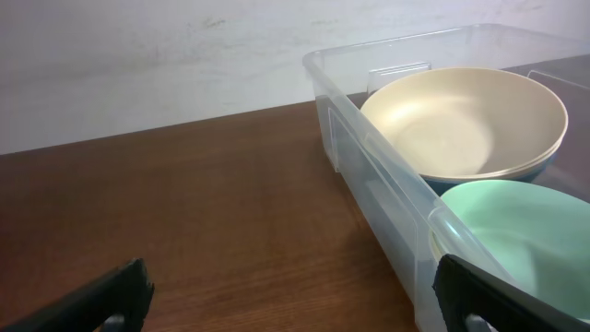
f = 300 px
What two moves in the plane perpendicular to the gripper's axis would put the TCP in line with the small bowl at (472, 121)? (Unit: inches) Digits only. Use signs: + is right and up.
[+8.9, -1.7]
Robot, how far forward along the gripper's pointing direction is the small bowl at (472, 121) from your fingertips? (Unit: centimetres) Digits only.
29.9
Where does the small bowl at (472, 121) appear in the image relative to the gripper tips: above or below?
above
